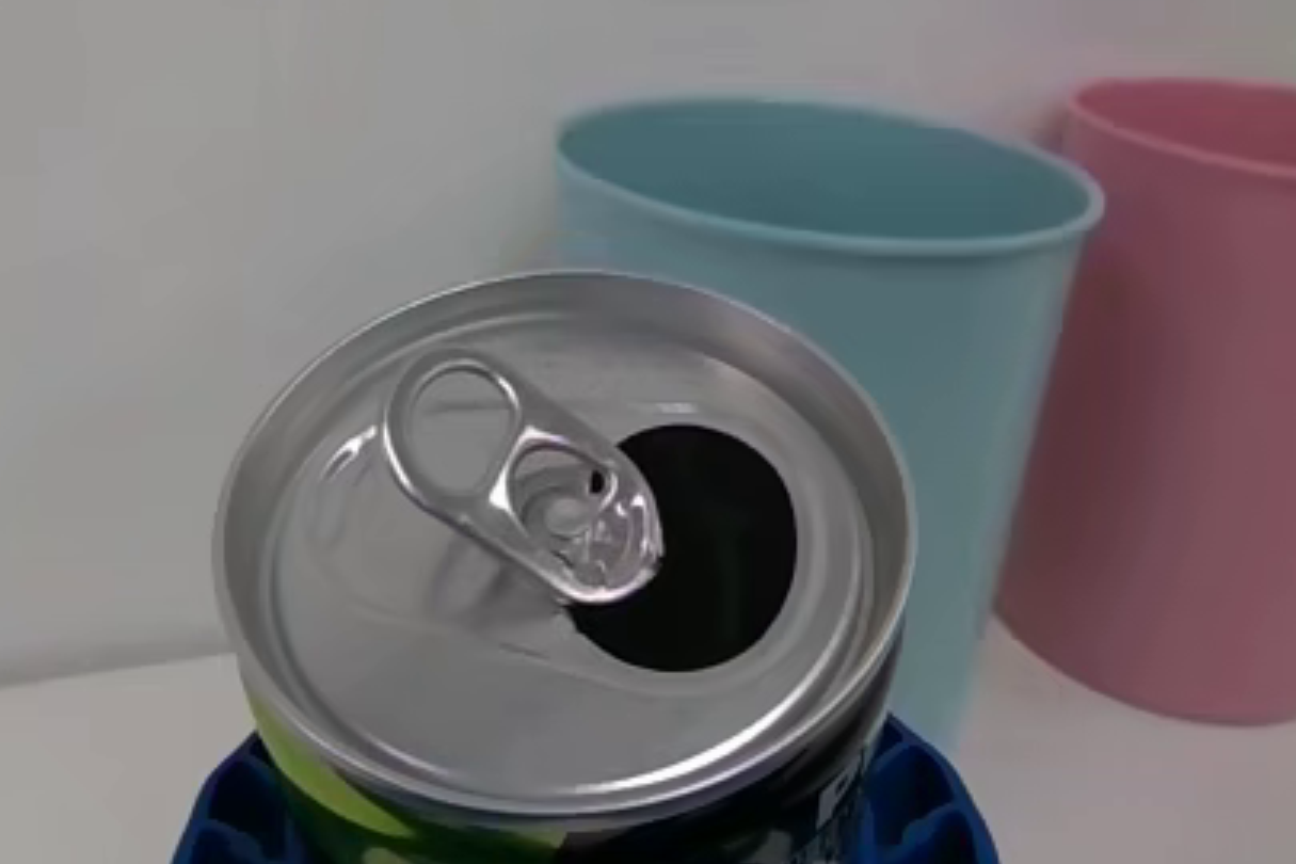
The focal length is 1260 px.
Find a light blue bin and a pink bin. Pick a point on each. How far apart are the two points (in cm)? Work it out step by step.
Light blue bin: pixel (952, 286), depth ≈ 30.9 cm
Pink bin: pixel (1195, 484), depth ≈ 45.8 cm
Offset in the image plane ≈ 14.7 cm
Depth offset = 45.8 − 30.9 = 14.9 cm
Distance = √(offset in the image plane² + depth offset²) = √(14.7² + 14.9²) = 20.9 cm
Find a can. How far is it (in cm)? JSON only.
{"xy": [577, 686], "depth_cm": 9.8}
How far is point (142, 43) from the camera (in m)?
0.405
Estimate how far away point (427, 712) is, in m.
0.097
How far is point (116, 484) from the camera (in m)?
0.457
